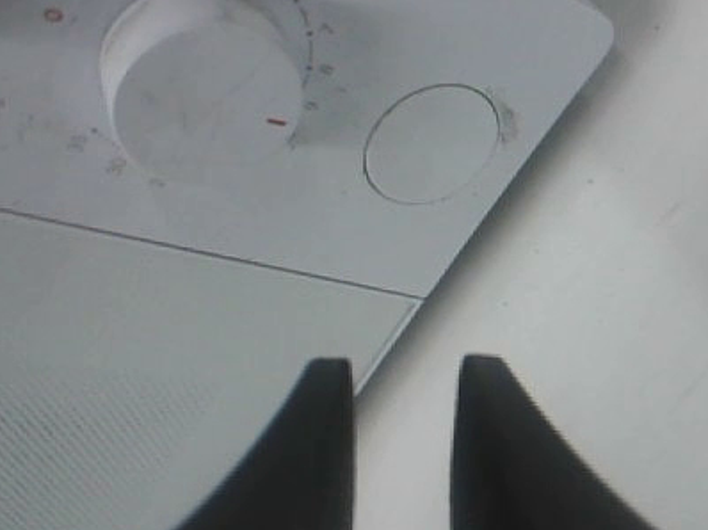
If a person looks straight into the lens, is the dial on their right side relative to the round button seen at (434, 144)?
yes
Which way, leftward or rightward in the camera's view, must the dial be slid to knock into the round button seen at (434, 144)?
rightward
